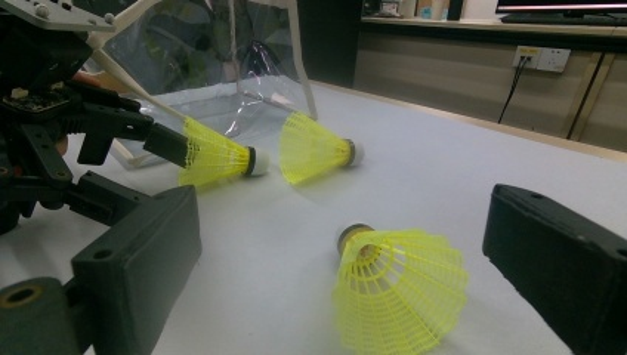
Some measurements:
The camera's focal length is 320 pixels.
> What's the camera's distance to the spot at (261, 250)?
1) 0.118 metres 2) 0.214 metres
2) 0.214 metres
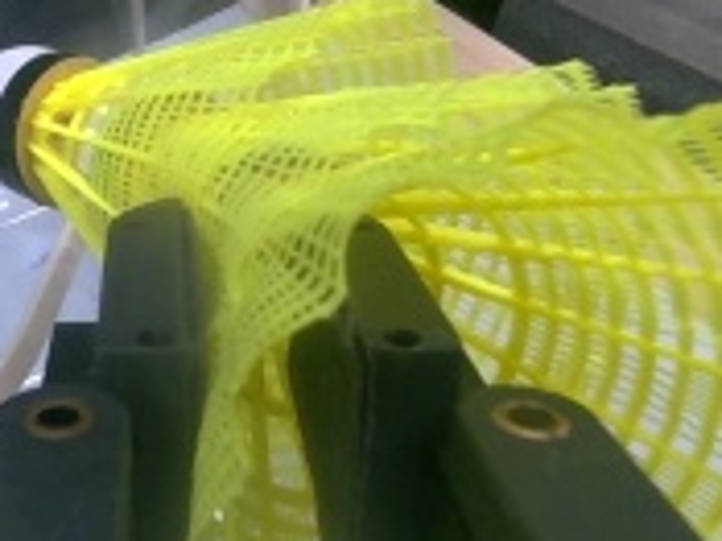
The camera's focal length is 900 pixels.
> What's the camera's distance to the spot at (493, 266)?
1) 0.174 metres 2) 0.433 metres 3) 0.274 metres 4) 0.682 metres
1) 0.174 metres
